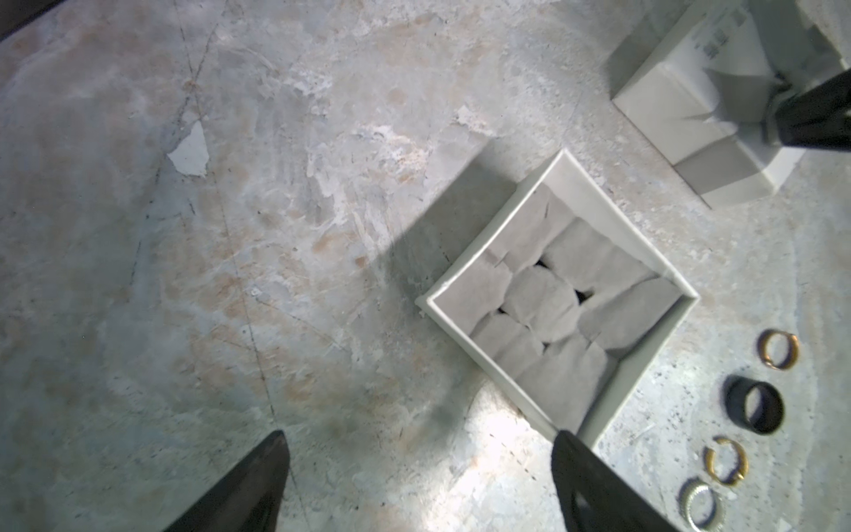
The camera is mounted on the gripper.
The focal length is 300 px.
the white box @ (560, 172) vertical alignment error from the gripper's centerline, hand camera: up 7 centimeters
forward gap from the gripper tips along the approach axis to the white box @ (560, 172): 5 centimeters
the white box @ (560, 172) side-to-side offset from the gripper axis: right 5 centimeters
